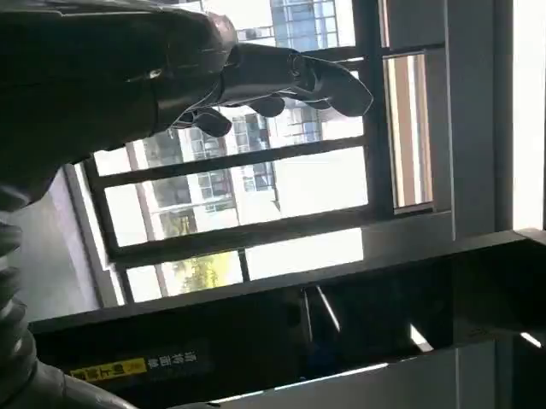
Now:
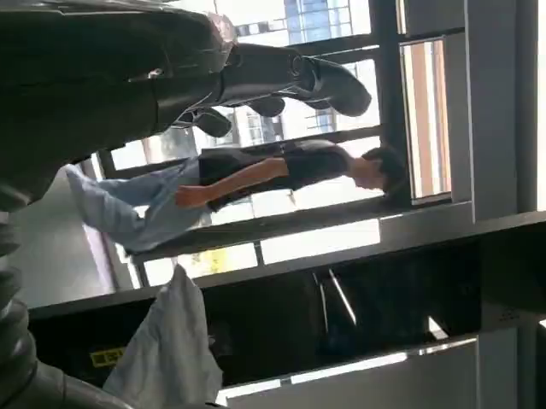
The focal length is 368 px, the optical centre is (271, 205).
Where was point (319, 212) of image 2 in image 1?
[303, 220]
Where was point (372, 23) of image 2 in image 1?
[357, 35]
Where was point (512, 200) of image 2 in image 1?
[490, 209]
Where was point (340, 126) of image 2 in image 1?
[326, 134]
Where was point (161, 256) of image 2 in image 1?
[145, 263]
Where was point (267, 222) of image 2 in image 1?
[252, 230]
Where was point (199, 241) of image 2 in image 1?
[183, 248]
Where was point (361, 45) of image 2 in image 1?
[346, 57]
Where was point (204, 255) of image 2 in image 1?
[187, 263]
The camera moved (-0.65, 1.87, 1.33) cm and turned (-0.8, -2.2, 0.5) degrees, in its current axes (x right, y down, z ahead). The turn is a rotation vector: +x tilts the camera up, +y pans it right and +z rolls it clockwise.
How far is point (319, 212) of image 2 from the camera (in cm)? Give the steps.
Same point in image 1: (303, 220)
Lens distortion: small
Corrected for the turn = (303, 220) rotated by (0.8, 2.2, -0.5) degrees = (317, 215)
Disparity in y = 215 − 212 = 3 px, too small to triangulate
Depth by eye ≈ 277.7 cm
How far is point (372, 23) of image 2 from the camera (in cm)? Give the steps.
Same point in image 1: (357, 35)
Lens distortion: small
Corrected for the turn = (357, 35) rotated by (0.8, 2.2, -0.5) degrees = (371, 26)
Disparity in y = 26 − 23 = 3 px, too small to triangulate
Depth by eye ≈ 247.0 cm
